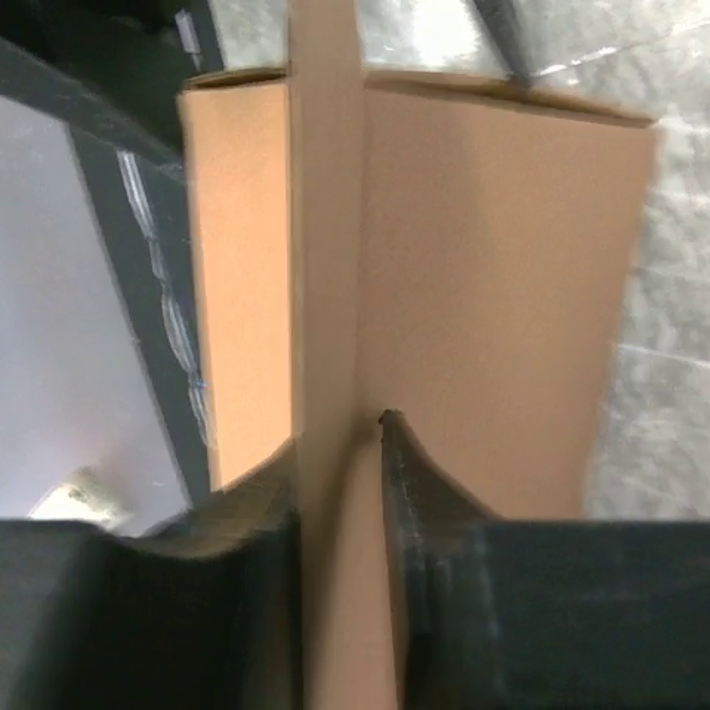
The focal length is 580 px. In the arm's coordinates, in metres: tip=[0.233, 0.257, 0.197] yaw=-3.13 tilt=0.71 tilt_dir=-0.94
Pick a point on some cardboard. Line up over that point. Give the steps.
Cardboard: pixel (413, 237)
Where the gripper would land: (355, 423)
Gap right in the picture ≈ 0.010 m
Gap up in the picture ≈ 0.047 m
Picture right, in the arm's axes = (cos(yaw), sin(yaw)) = (cos(-3.13), sin(-3.13)) = (-1.000, -0.012)
Picture up, in the arm's axes = (-sin(yaw), cos(yaw)) = (0.012, -1.000)
Move = gap right × picture right + gap up × picture up = 0.010 × (-1.000, -0.012) + 0.047 × (0.012, -1.000) = (-0.009, -0.047) m
Goal = tip + move = (0.233, 0.257) + (-0.009, -0.047) = (0.224, 0.210) m
Distance to move = √((-0.009)² + (-0.047)²) = 0.048 m
Lined up before the move (within 0.02 m)? 0.048 ≥ 0.02, so no
